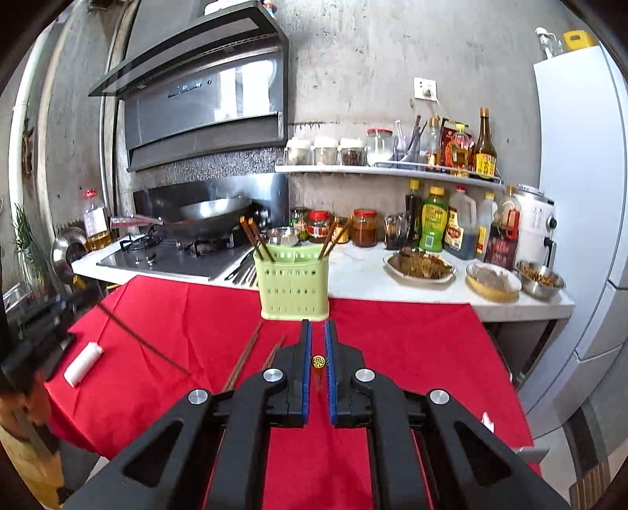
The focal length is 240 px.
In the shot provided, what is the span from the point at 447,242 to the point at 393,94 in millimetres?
589

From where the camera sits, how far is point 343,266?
0.722 meters

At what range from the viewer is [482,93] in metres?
0.585

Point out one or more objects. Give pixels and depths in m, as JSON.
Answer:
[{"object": "red cloth", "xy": [400, 337], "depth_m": 0.424}]

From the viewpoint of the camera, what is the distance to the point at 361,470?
0.207 m

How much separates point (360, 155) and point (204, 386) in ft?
2.497

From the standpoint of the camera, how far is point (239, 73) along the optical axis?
2.182 ft

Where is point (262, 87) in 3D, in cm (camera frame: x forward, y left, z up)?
(68.9, 20.0, 66.3)

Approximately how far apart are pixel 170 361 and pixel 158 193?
3.363ft

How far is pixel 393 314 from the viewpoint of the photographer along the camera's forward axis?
19.38 inches

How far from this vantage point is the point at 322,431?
0.864 feet

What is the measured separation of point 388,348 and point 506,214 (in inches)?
23.98

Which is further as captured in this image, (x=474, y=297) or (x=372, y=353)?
(x=474, y=297)

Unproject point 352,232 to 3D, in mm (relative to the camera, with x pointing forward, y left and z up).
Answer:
(885, -131, 133)

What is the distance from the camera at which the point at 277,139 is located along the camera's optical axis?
791mm

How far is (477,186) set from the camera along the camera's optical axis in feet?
2.358

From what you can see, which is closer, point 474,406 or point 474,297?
point 474,406
